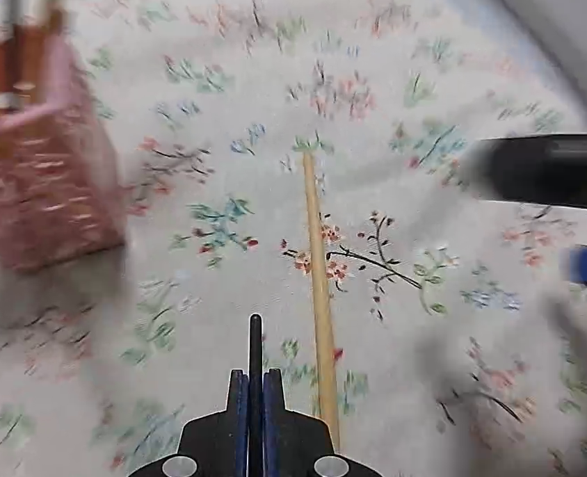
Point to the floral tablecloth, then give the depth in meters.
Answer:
(398,117), 0.256 meters

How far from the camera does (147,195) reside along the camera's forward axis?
22.9 cm

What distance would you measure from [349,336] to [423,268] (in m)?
0.054

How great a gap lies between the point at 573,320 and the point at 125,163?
0.275 m

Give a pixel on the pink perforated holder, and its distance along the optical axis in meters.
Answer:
(29, 180), 0.150 meters

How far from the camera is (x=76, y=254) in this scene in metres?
0.206

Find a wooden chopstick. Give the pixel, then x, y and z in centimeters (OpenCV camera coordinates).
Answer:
(318, 256), at (1.2, 0.9, 21.2)

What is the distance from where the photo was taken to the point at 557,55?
70.9 cm

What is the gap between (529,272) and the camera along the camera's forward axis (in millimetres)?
214

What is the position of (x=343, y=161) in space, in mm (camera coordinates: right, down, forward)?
(29, -43, 239)

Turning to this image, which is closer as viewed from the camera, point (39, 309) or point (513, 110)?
point (39, 309)

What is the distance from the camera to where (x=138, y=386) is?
18.0 centimetres

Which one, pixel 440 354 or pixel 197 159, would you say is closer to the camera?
pixel 440 354

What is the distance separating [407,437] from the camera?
0.571ft

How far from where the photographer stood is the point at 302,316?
0.198 m

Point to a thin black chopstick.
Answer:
[255,343]

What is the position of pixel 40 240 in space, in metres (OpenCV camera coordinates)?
(-0.124, -0.001, 0.186)

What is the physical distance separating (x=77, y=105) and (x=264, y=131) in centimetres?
11.9

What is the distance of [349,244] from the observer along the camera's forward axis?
0.216 meters

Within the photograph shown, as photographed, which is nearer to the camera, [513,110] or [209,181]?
[209,181]

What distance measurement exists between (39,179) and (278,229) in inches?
4.64
